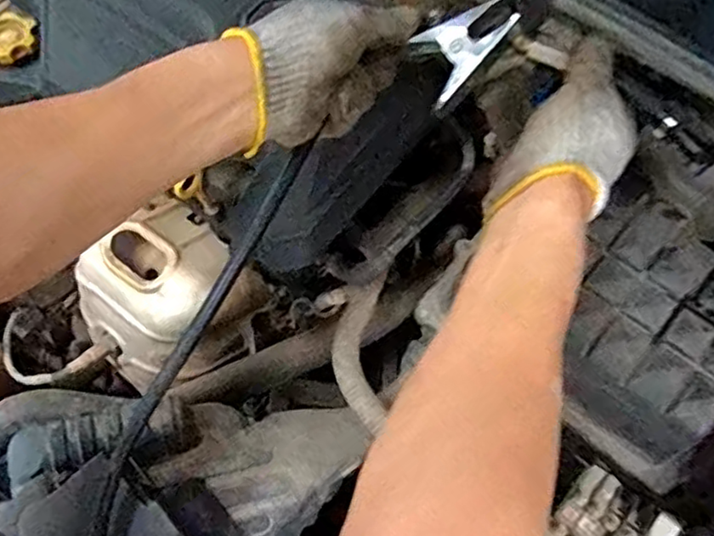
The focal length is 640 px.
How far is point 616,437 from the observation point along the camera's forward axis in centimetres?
55.7

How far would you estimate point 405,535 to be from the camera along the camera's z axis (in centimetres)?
29.8

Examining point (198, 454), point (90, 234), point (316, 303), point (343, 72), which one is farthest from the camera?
point (316, 303)

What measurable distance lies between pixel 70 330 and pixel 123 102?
75.1 cm

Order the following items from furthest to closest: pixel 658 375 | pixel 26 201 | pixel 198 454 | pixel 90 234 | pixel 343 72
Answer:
pixel 198 454 > pixel 658 375 > pixel 343 72 > pixel 90 234 > pixel 26 201

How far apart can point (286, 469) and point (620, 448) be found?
0.950ft

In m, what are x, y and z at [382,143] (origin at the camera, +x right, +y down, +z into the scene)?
(0.022, -0.108, 0.567)

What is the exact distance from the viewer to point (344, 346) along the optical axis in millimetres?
612

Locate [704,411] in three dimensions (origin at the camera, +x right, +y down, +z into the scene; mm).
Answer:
(257, 107, 480)

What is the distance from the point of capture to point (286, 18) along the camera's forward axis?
41.6 cm

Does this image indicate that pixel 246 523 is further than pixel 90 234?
Yes

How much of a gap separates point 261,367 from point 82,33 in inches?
14.87

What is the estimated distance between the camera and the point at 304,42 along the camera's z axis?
0.41 metres

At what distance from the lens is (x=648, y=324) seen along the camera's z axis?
504 mm

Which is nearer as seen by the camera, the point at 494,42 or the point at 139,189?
the point at 139,189

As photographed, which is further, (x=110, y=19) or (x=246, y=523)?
(x=110, y=19)

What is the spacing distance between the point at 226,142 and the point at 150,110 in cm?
4.9

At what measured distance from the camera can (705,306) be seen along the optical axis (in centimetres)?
50.5

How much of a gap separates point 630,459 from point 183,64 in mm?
475

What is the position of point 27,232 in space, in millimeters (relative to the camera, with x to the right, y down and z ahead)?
(-179, -19, 344)

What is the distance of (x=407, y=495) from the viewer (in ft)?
1.03

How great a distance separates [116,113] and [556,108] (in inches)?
10.74

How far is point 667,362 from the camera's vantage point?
493 millimetres
